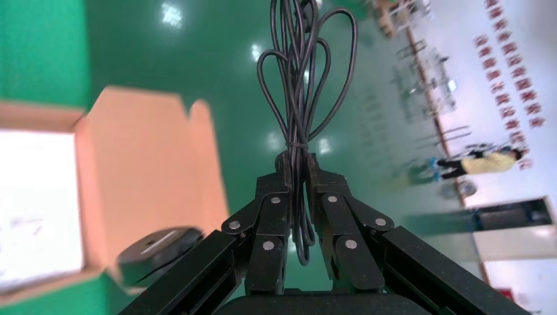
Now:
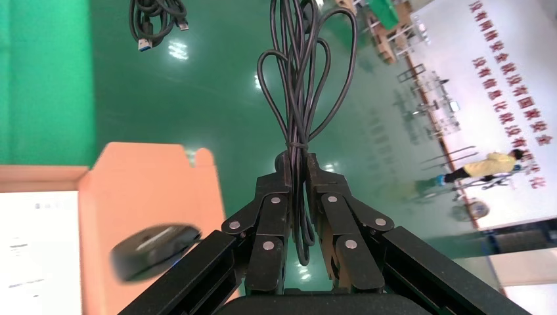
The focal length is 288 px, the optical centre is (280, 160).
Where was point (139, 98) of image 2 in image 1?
[136, 48]
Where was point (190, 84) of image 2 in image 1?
[188, 39]
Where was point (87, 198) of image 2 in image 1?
[84, 143]
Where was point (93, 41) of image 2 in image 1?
out of view
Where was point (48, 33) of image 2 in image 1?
out of view
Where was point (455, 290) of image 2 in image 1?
on the gripper
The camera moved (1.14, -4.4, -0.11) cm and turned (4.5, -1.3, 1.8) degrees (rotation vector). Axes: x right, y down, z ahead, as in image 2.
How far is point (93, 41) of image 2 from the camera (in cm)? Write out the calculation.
Match in image 1: out of view, so can't triangulate
Depth by eye ≈ 59.1 cm
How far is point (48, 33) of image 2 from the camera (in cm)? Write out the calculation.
Match in image 1: out of view, so can't triangulate
Depth by eye ≈ 52.7 cm
